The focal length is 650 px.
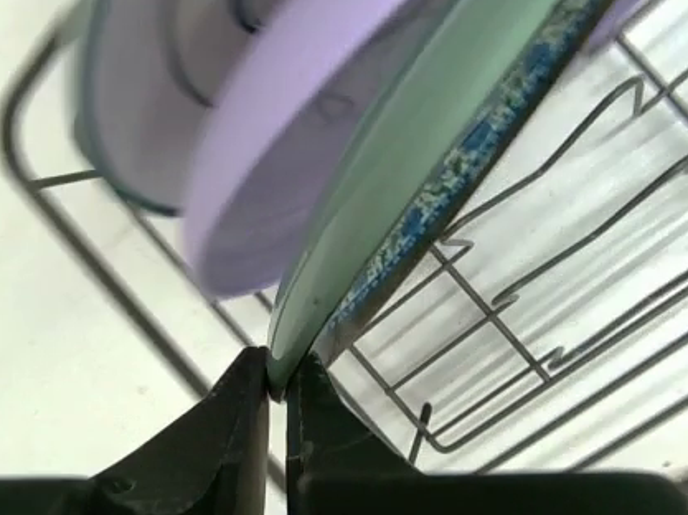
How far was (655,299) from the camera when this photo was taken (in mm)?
301

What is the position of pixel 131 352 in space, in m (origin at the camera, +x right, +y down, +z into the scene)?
(-0.125, 0.055, 0.368)

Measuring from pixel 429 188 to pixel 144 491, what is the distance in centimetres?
7.7

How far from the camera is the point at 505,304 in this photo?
12.43 inches

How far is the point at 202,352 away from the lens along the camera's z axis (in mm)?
357

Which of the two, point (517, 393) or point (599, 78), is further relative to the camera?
point (517, 393)

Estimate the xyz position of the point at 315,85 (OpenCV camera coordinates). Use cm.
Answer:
(-0.5, -3.1, 11.9)

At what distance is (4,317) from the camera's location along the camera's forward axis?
38.4cm

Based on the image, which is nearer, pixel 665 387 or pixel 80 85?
pixel 80 85

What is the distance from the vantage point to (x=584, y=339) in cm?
31.1

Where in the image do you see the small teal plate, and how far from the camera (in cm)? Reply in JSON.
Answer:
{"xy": [472, 134], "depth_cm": 11.9}

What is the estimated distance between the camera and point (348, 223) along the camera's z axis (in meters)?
0.127

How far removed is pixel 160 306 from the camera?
358 millimetres

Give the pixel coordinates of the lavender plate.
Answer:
(315, 101)

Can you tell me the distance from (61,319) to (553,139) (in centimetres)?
28.8

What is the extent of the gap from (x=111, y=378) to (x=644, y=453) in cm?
29.1

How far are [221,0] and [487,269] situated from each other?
186 mm

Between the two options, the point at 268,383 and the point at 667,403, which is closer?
the point at 268,383

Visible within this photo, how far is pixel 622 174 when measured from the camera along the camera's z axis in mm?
294
